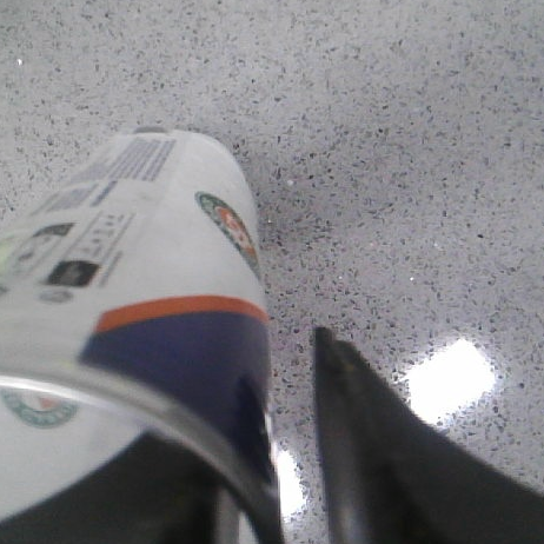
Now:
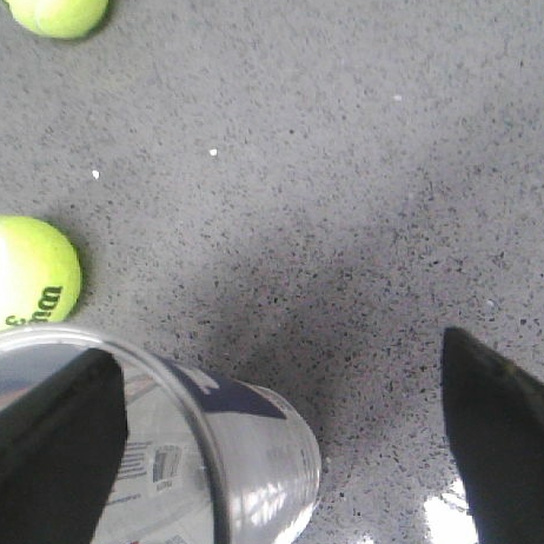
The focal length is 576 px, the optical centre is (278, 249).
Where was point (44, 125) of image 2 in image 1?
out of view
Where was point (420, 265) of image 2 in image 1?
[316, 49]
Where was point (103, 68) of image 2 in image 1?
out of view
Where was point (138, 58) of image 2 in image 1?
out of view
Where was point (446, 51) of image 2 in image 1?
out of view
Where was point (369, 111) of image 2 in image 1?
out of view
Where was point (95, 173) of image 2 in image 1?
out of view
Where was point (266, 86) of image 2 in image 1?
out of view
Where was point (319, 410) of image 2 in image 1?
hidden
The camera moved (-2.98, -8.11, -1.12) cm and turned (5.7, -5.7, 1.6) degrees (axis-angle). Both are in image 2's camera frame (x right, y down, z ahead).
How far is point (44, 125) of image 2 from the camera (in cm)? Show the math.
Match in image 1: out of view, so can't triangulate
Depth by eye: about 37.2 cm
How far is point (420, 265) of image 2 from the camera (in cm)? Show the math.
Match in image 1: (316, 49)
Lens distortion: small
Without the rotation = (316, 49) rotated by (-5.7, 5.7, -1.6) degrees = (367, 108)
Disparity in y = 108 - 265 = -157 px
Pixels from centre = 108 - 249 = -141 px
Depth = (focal length * move down - pixels from centre * move ahead) / disparity = (576 * (-8.11) - (-141) * (-1.12)) / (-157) = (-4671.36 - 157.92) / (-157) = -4829.28 / (-157) = 30.8 cm
